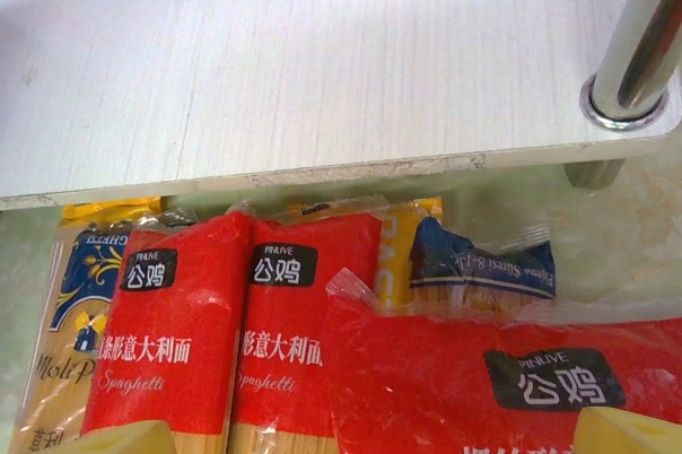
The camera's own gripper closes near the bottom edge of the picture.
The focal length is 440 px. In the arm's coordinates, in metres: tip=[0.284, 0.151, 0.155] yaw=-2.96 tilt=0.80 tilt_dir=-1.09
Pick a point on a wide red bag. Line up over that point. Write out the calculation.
Wide red bag: at (455, 411)
Where the gripper would land: (424, 424)
Error right in the picture ≈ 0.010 m
Error up in the picture ≈ 0.004 m
Picture right, in the arm's axes = (cos(yaw), sin(yaw)) = (cos(-2.96), sin(-2.96)) = (-0.984, -0.181)
Picture up, in the arm's axes = (-sin(yaw), cos(yaw)) = (0.181, -0.984)
Move = error right · picture right + error up · picture up = 0.010 · (-0.984, -0.181) + 0.004 · (0.181, -0.984) = (-0.009, -0.006) m
Target = tip + move = (0.284, 0.151) + (-0.009, -0.006) = (0.275, 0.145) m
Length of the move = √((-0.009)² + (-0.006)²) = 0.011 m
Already lined up (within 0.02 m)? 0.011 < 0.02, so yes
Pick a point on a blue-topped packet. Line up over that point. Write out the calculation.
Blue-topped packet: at (457, 273)
Where the gripper would land: (424, 424)
Error right in the picture ≈ 0.011 m
Error up in the picture ≈ 0.062 m
Picture right, in the arm's axes = (cos(yaw), sin(yaw)) = (cos(-2.96), sin(-2.96)) = (-0.984, -0.181)
Picture up, in the arm's axes = (-sin(yaw), cos(yaw)) = (0.181, -0.984)
Move = error right · picture right + error up · picture up = 0.011 · (-0.984, -0.181) + 0.062 · (0.181, -0.984) = (0.000, -0.063) m
Target = tip + move = (0.284, 0.151) + (0.000, -0.063) = (0.284, 0.088) m
Length of the move = √(0.000² + (-0.063)²) = 0.063 m
Already lined up (within 0.02 m)? 0.063 ≥ 0.02, so no
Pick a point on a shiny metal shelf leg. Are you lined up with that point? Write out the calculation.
Shiny metal shelf leg: at (623, 97)
Where the gripper would land: (424, 424)
Error right in the picture ≈ 0.081 m
Error up in the picture ≈ 0.113 m
Picture right, in the arm's axes = (cos(yaw), sin(yaw)) = (cos(-2.96), sin(-2.96)) = (-0.984, -0.181)
Picture up, in the arm's axes = (-sin(yaw), cos(yaw)) = (0.181, -0.984)
Move = error right · picture right + error up · picture up = 0.081 · (-0.984, -0.181) + 0.113 · (0.181, -0.984) = (-0.059, -0.126) m
Target = tip + move = (0.284, 0.151) + (-0.059, -0.126) = (0.225, 0.025) m
Length of the move = √((-0.059)² + (-0.126)²) = 0.139 m
Lined up (within 0.02 m)? 0.139 ≥ 0.02, so no
